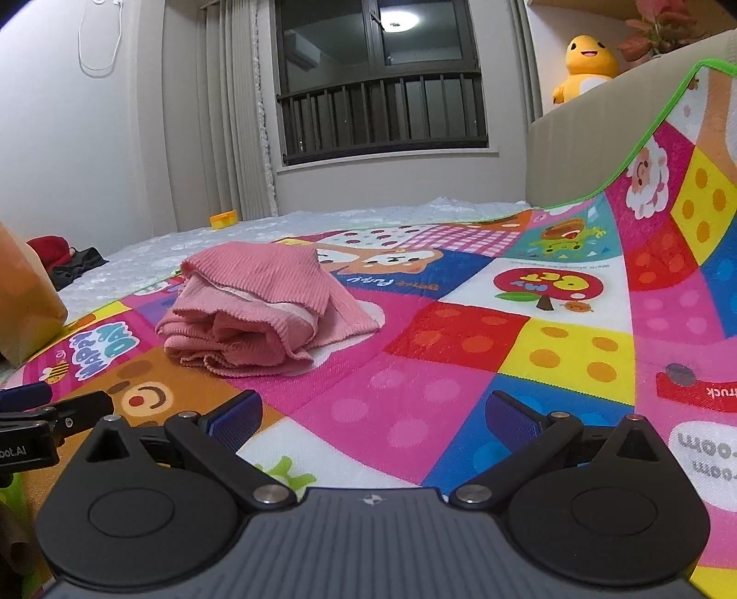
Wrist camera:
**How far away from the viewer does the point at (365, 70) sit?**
About 1.84 m

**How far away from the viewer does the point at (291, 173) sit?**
About 2.16 m

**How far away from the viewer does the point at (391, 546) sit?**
About 0.04 m

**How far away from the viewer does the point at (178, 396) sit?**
About 0.22 m

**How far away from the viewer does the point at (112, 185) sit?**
About 1.37 m

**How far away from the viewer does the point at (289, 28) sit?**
About 1.80 m

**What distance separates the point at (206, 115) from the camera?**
About 1.95 m

